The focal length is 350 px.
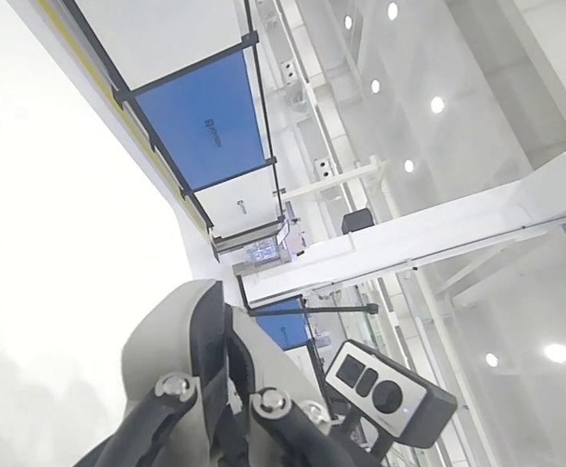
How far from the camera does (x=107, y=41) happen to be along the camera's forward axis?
1692 mm

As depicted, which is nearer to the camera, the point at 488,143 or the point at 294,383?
the point at 294,383

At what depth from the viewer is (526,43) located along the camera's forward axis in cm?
370.8

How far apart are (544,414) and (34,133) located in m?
4.81

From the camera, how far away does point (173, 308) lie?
10.1 cm

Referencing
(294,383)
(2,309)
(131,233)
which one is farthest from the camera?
(131,233)

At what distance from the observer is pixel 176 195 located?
2551 millimetres

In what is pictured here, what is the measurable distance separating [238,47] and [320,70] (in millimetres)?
4030

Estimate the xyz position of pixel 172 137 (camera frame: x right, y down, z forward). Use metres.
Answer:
(-0.694, -0.567, 2.194)

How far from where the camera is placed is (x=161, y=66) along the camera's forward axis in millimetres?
1858

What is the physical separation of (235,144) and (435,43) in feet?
10.28

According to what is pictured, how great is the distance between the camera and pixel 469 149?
4297 mm

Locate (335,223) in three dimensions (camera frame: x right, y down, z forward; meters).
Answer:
(0.626, -0.066, 4.837)

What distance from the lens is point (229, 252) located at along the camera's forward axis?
359.9 cm

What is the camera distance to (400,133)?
5.10 metres

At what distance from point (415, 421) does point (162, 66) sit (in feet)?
6.66

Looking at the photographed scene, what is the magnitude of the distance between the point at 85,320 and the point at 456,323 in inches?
200.22

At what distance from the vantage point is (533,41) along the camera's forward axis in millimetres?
3642

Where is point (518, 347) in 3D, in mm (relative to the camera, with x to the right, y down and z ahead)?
(2387, 1232, 3992)

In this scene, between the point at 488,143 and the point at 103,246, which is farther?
the point at 488,143

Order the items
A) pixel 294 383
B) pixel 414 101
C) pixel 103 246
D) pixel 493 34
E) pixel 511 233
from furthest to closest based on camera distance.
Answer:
pixel 414 101, pixel 493 34, pixel 511 233, pixel 103 246, pixel 294 383

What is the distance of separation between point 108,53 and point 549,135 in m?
3.75

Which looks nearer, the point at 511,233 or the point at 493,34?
the point at 511,233
